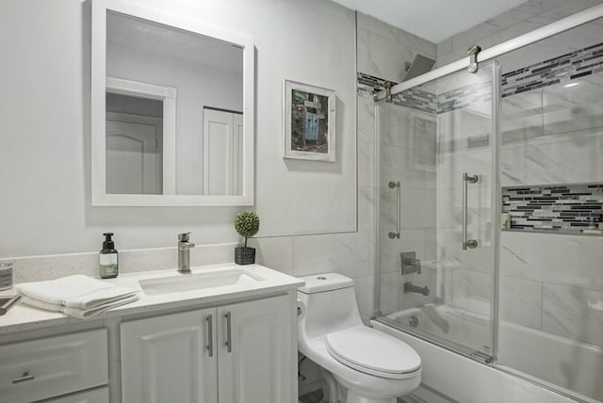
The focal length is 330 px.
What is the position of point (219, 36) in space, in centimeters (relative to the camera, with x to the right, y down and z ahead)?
(-41, -82, 163)

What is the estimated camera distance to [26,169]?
4.11 feet

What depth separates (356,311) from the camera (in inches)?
75.7

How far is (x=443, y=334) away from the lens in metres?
1.85

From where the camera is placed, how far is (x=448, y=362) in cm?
171

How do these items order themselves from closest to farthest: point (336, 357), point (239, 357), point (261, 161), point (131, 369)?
point (131, 369) < point (239, 357) < point (336, 357) < point (261, 161)

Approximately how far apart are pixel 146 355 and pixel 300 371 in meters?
1.17

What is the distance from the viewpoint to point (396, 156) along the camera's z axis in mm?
2178

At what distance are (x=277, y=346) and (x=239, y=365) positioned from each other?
6.2 inches

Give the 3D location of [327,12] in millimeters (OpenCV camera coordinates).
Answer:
(161, -1176, 2049)

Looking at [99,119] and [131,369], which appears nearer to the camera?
[131,369]

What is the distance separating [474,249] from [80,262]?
186cm

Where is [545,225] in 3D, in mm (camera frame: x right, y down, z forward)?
(1492, 147, 2016)

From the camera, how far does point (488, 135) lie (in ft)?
5.53

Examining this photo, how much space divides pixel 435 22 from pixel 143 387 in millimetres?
2655

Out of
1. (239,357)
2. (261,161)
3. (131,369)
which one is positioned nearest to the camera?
(131,369)

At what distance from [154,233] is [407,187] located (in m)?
1.53

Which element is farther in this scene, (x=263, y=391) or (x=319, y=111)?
(x=319, y=111)

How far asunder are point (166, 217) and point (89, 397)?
29.8 inches

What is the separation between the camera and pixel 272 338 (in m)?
1.27

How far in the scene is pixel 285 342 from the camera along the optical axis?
1.29 m

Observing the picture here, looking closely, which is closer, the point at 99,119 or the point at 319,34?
the point at 99,119

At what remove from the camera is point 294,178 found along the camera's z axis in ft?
6.26
